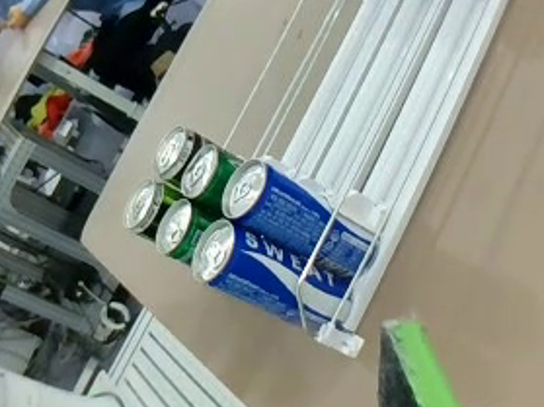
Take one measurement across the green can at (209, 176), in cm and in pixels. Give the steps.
Real span: about 5.2 cm
Edge pixels: (197, 202), (223, 150)
Apparent span = sqrt((223 - 197)^2 + (202 - 150)^2) = 58 px
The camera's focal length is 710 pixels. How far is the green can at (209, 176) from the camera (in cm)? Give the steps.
Distance = focal length * real span / apparent span = 710 * 5.2 / 58 = 63.7 cm
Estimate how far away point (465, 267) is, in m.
0.523
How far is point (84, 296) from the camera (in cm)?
289.7
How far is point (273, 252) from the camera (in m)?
0.554
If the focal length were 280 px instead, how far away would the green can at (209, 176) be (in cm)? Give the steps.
Distance = focal length * real span / apparent span = 280 * 5.2 / 58 = 25.1 cm
